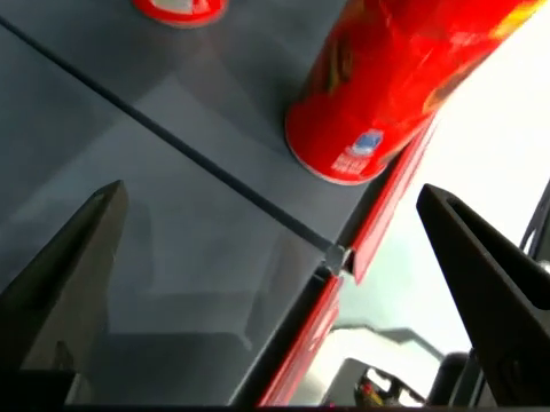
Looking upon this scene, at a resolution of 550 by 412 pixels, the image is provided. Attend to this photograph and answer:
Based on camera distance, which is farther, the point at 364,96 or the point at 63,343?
the point at 364,96

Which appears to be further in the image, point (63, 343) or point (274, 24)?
point (274, 24)

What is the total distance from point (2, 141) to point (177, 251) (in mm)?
109

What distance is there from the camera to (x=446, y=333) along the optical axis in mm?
1150

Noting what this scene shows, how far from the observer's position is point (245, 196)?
0.208 metres

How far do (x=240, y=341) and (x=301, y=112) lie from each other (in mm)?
123

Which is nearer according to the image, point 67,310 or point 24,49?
point 67,310

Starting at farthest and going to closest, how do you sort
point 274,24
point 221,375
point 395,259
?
point 395,259, point 274,24, point 221,375

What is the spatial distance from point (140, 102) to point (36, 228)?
0.091 m

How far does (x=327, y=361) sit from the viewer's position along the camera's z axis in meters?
0.902

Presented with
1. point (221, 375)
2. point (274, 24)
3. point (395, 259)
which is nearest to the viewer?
point (221, 375)

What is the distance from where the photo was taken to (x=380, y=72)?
6.39 inches

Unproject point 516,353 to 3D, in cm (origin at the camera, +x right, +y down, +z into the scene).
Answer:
(5.3, 3.2, 8.6)

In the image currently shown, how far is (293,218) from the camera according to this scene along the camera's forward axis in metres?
0.207

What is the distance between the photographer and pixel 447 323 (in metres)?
1.174

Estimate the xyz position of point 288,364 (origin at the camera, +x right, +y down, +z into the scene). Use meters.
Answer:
(0.006, 0.074, 0.176)

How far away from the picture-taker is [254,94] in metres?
0.238

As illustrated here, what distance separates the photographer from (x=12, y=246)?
16.6cm

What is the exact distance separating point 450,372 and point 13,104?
534mm

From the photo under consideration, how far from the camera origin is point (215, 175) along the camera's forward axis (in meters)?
0.211

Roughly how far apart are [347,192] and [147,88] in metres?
0.134

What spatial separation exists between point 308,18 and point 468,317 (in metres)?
0.244

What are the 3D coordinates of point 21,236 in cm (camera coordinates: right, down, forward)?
(-12.0, 1.4, 16.9)
